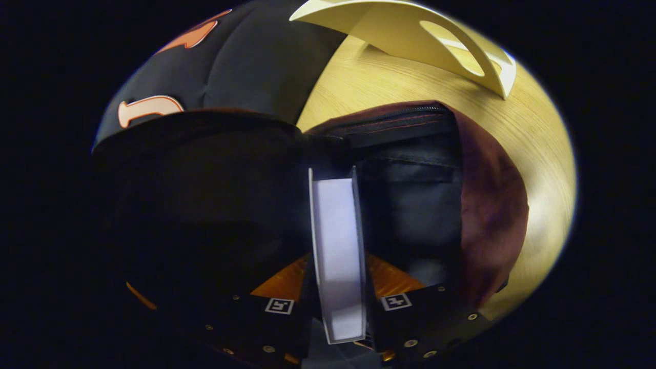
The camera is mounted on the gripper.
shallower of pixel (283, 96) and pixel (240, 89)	Pixel (240, 89)
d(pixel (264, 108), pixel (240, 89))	4.0 inches
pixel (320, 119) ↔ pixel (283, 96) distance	6.4 inches
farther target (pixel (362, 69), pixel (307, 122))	Pixel (307, 122)
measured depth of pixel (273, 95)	15.0 inches
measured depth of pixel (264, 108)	15.5 inches
